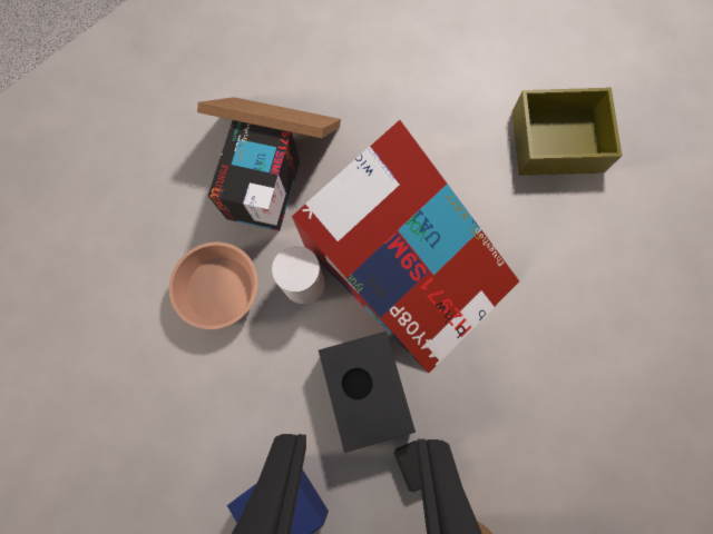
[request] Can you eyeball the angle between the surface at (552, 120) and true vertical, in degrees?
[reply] 90
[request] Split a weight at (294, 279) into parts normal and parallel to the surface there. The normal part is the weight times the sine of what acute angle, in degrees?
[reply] 90
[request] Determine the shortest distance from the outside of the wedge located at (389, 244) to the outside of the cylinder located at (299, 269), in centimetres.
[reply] 0.5
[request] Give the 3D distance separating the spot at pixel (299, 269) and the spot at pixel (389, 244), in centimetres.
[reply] 7.6
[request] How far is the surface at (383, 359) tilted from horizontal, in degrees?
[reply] 0
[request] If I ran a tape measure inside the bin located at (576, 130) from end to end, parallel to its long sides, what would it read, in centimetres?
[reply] 7.4
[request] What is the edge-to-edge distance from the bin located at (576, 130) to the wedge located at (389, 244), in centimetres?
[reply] 7.6
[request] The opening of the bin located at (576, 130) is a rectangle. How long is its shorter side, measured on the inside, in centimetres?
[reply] 6.2
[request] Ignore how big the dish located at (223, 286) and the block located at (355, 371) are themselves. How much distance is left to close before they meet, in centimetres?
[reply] 7.0
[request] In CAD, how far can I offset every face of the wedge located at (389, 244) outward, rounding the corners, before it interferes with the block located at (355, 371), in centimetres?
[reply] 0.4
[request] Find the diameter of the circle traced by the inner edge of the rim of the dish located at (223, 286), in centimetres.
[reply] 7.1
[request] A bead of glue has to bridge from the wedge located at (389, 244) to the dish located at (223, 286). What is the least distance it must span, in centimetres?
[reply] 4.6
